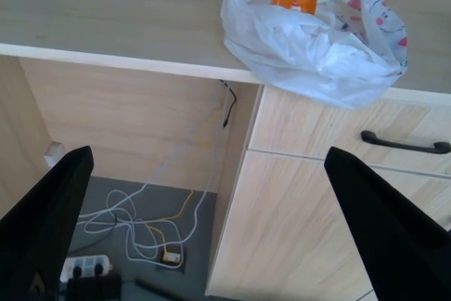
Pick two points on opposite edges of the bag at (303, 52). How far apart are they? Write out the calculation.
Physical span ≈ 23.4 cm
Edges: (230, 52), (405, 52)
Span in the image = 405 − 230 = 175 px
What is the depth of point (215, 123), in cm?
105.8
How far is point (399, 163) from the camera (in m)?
0.487
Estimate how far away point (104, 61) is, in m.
0.420
